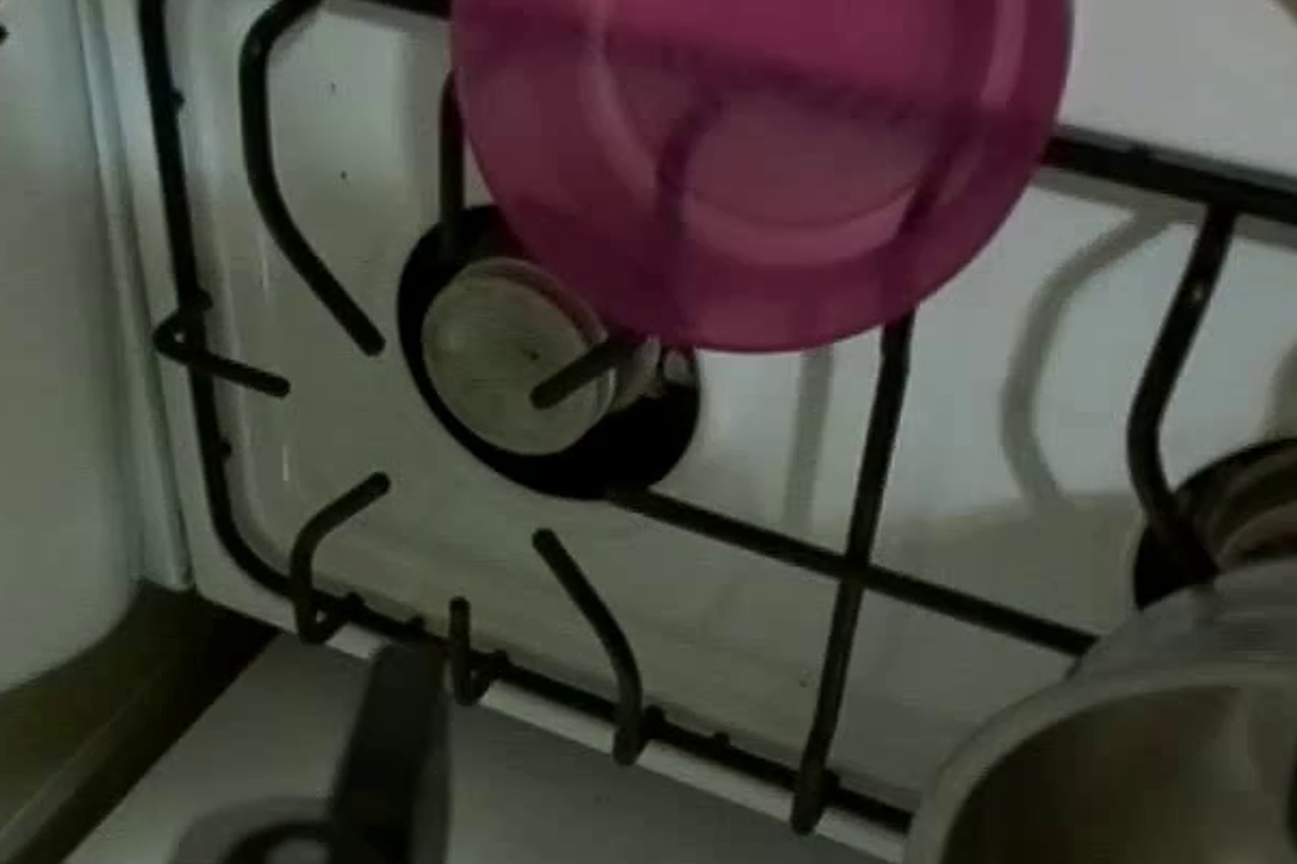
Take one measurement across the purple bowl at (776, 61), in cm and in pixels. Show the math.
Real size ≈ 14.3 cm
Edge pixels: (451, 54), (1069, 54)
Apparent size = 1069 - 451 = 618 px
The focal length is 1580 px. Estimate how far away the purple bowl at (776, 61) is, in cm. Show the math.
Distance from the camera = focal length * real size / apparent size = 1580 * 14.3 / 618 = 36.6 cm
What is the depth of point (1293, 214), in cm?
32.4
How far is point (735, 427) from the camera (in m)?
0.426
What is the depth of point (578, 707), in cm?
52.3
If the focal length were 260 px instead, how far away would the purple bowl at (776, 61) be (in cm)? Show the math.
Distance from the camera = focal length * real size / apparent size = 260 * 14.3 / 618 = 6.0 cm
